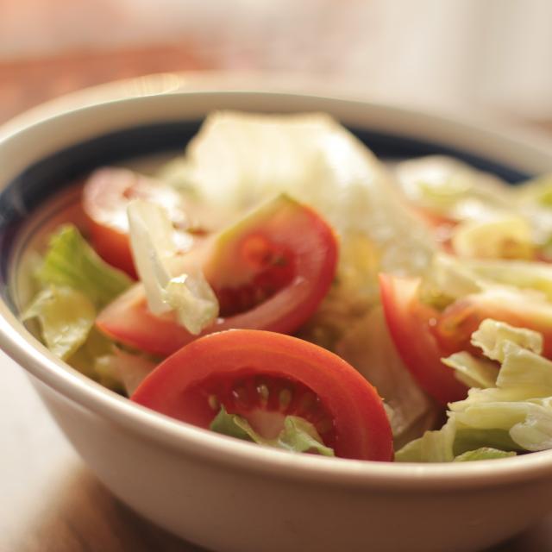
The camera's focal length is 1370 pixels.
In this image, the depth of the green salad seen at (352, 297) is roughly 0.358 m.
Of point (351, 254) and the tomato slice seen at (272, 389), the one farther from the camera is point (351, 254).
Measured from the camera, point (260, 139) is 0.404 m away.
The distance from point (351, 254) to the green salad seen at (352, 297) is 0.017 m.
As far as I can tell, point (45, 432) is 0.352 m from the camera.
A string stretched from point (45, 432) to the tomato slice seen at (272, 389) would measure 0.074 m.
